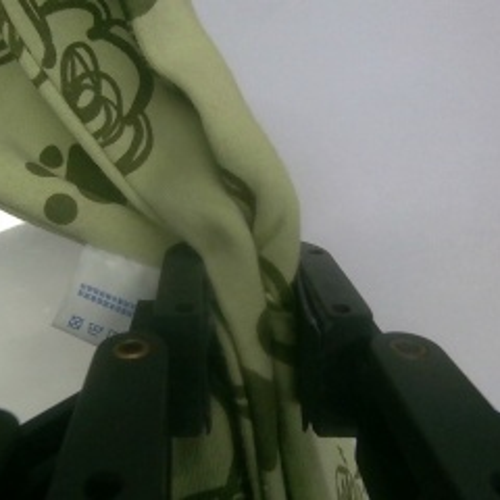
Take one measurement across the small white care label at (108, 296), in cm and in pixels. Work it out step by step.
True size: about 2.4 cm
Edges: (90, 342), (124, 257)
Size in pixels = sqrt((124 - 90)^2 + (342 - 257)^2) = 92 px
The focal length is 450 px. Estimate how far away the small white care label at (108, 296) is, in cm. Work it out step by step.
Distance = focal length * true size / size in pixels = 450 * 2.4 / 92 = 11.7 cm
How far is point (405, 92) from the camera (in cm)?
34.9
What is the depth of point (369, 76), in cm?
34.2
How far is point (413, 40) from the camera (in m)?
0.351
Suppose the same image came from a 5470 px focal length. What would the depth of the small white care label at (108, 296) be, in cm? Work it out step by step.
Distance = focal length * true size / size in pixels = 5470 * 2.4 / 92 = 142.7 cm
